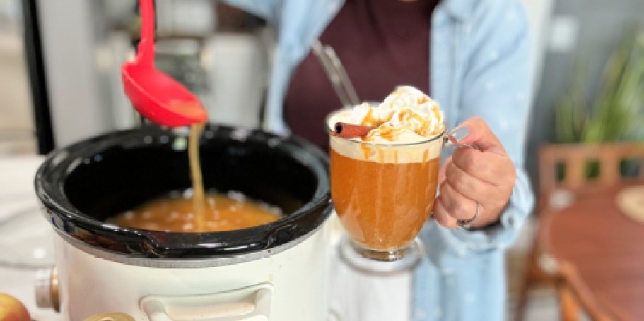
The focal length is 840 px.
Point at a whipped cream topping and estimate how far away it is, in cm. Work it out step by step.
Pixel: (394, 128)
Edges: (331, 137), (442, 121)
Apparent size = √((442 − 331)² + (137 − 121)²) = 112 px
Actual size ≈ 9.0 cm
Depth = focal length × actual size / apparent size = 840 × 9.0 / 112 = 67.5 cm
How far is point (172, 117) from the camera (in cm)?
78.4
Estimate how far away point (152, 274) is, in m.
0.663
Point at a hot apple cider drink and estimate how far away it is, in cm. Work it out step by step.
Pixel: (385, 170)
Edges: (372, 257), (399, 87)
Apparent size = √((399 − 372)² + (257 − 87)²) = 172 px
Actual size ≈ 14.2 cm
Depth = focal length × actual size / apparent size = 840 × 14.2 / 172 = 69.3 cm
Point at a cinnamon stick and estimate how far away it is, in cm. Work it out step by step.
Pixel: (350, 130)
Edges: (331, 130), (372, 128)
Apparent size = √((372 − 331)² + (130 − 128)²) = 41 px
Actual size ≈ 3.4 cm
Depth = focal length × actual size / apparent size = 840 × 3.4 / 41 = 69.7 cm
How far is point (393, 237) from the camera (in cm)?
70.9
